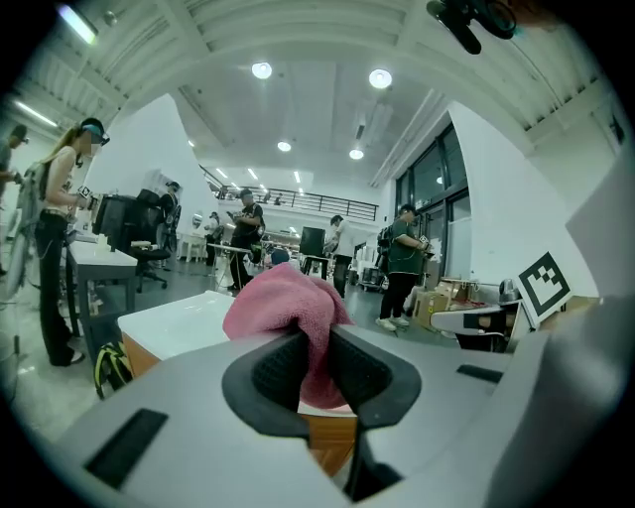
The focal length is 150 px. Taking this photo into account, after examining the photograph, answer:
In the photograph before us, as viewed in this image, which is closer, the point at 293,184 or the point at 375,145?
the point at 375,145

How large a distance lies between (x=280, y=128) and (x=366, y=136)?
2809mm

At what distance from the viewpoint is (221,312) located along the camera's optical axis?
0.45 metres

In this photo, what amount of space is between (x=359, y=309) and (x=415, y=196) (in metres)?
3.93

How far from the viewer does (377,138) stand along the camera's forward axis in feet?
12.97

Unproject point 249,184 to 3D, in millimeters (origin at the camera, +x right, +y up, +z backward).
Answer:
(-2692, 2744, -5581)

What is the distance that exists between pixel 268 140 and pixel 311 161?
1.80 meters

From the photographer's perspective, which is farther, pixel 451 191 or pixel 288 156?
pixel 288 156

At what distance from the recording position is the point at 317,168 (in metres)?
5.80

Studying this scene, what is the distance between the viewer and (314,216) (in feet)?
18.70

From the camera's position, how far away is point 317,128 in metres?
4.03

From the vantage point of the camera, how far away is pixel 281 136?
14.499ft

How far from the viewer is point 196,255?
353.8cm

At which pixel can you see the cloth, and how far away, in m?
(284, 297), 0.098 m

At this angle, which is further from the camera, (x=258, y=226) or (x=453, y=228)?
(x=453, y=228)

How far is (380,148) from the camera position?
14.102 feet

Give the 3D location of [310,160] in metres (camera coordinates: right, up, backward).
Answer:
(-0.220, 3.588, -5.421)

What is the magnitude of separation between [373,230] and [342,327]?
615.2 centimetres
